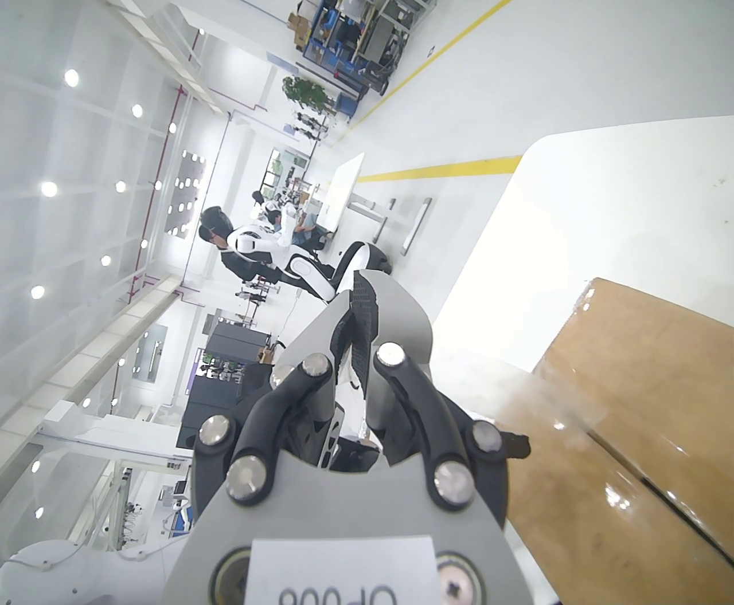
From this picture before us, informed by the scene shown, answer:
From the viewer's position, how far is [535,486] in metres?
0.23

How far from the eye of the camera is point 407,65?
362.7cm

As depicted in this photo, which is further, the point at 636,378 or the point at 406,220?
the point at 406,220

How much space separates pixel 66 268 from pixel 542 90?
21.898 ft

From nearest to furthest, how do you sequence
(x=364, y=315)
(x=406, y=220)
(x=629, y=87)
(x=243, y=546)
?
(x=243, y=546) → (x=364, y=315) → (x=629, y=87) → (x=406, y=220)

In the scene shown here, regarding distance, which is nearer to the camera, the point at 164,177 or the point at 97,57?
the point at 97,57

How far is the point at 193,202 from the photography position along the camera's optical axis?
21.941 ft

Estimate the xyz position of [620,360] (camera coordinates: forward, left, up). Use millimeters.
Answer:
(206, -216, -54)

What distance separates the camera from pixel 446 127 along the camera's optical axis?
2.19 metres

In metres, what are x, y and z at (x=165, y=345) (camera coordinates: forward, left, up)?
(6.471, 4.542, -1.259)

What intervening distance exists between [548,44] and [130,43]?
19.714ft

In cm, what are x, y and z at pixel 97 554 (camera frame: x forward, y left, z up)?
(33.9, 36.5, -37.1)

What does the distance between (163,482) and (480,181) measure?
7367 mm

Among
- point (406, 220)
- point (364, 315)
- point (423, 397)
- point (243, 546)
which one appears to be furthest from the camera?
point (406, 220)

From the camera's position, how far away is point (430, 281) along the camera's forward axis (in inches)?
69.82

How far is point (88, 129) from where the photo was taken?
3.88 m

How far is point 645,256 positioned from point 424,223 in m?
1.81

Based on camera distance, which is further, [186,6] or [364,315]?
[186,6]

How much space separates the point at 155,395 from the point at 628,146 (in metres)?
8.38

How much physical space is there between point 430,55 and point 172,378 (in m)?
7.97

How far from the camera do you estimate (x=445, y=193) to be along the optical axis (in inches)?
75.48

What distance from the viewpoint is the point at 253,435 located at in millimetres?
65

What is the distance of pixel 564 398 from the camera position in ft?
0.77
